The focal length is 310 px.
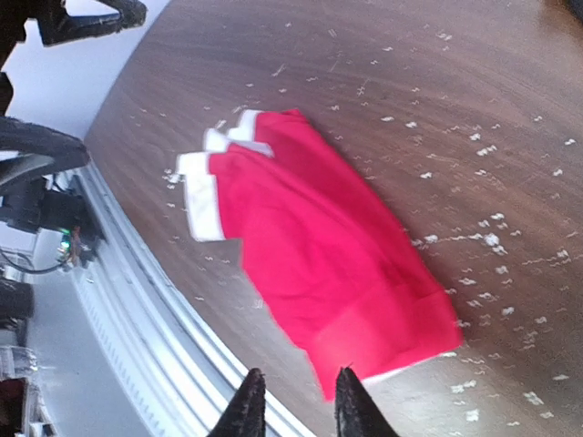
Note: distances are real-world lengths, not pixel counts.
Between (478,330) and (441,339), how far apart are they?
0.033 meters

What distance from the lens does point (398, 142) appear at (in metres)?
0.207

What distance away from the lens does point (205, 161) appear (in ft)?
0.682

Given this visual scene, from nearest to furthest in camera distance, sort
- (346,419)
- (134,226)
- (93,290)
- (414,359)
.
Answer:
(346,419)
(414,359)
(134,226)
(93,290)

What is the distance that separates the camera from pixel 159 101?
37.1 cm

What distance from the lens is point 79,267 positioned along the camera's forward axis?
0.392 meters

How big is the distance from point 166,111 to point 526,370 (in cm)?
44.0

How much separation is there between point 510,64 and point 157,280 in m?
0.379

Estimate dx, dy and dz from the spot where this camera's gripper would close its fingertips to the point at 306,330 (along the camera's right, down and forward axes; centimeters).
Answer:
(0.4, 0.9, 7.2)

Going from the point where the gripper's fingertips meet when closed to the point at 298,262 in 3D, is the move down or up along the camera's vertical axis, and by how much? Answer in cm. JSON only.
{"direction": "up", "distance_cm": 2.8}

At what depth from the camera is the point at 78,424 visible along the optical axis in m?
0.347

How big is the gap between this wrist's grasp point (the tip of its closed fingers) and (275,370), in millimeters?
139

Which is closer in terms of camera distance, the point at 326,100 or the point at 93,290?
the point at 326,100

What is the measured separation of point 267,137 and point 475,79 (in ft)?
0.544

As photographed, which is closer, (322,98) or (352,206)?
(352,206)

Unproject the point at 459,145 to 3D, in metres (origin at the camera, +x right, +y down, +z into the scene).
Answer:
(0.110, -0.048, 0.185)

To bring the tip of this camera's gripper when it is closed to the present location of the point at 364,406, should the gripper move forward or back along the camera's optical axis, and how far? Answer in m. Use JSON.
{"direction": "back", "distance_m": 0.025}

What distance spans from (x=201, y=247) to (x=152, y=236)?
0.269ft

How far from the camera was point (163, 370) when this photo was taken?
0.886 feet

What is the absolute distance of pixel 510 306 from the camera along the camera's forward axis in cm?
15.0

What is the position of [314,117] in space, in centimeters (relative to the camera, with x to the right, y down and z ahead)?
(1.6, -8.0, 24.4)

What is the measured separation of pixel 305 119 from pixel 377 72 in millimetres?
71

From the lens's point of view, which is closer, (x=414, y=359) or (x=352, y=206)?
(x=414, y=359)

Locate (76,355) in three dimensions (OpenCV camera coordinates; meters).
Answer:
(-0.344, 0.218, 0.365)

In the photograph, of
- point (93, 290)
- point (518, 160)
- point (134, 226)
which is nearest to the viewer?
point (518, 160)

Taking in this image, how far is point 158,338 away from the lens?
281 millimetres

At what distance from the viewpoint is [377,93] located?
222 mm
